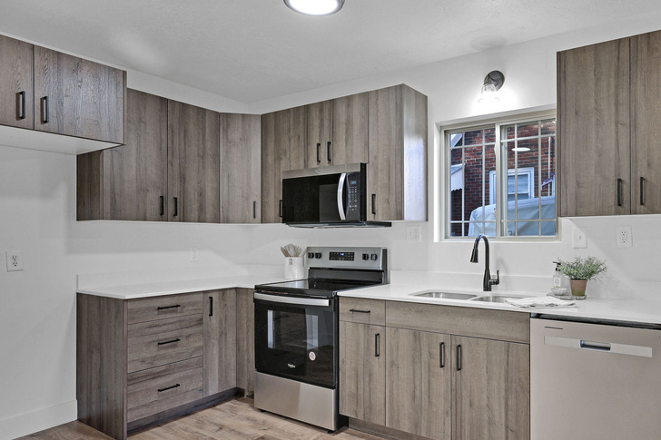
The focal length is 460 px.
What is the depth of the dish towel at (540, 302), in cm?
239.8
